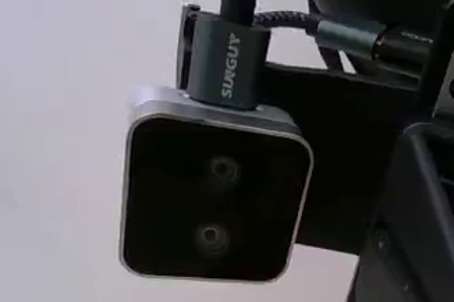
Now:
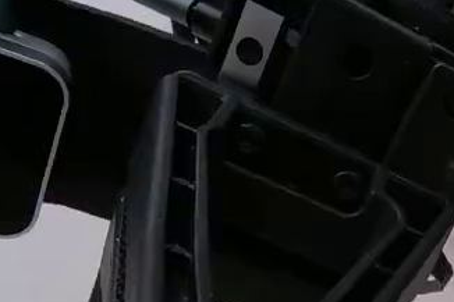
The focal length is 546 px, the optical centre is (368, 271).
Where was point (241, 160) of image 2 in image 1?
moved
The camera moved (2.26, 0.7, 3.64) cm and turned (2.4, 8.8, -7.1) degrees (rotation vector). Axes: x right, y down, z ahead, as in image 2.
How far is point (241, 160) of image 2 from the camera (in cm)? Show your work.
In image 1: it moved, so can't triangulate
Depth: about 10.9 cm
